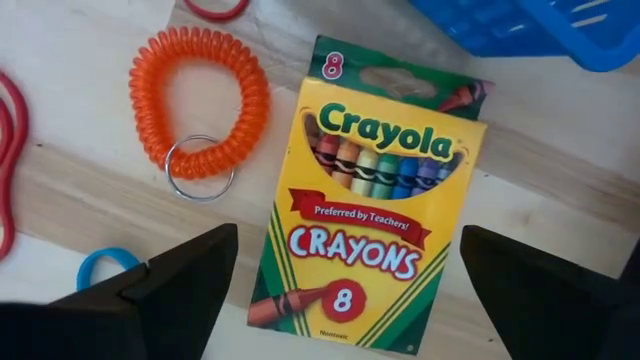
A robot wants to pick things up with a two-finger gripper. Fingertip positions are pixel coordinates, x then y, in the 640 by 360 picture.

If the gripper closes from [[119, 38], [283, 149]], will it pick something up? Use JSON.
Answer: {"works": true}

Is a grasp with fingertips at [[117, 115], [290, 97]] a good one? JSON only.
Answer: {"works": true}

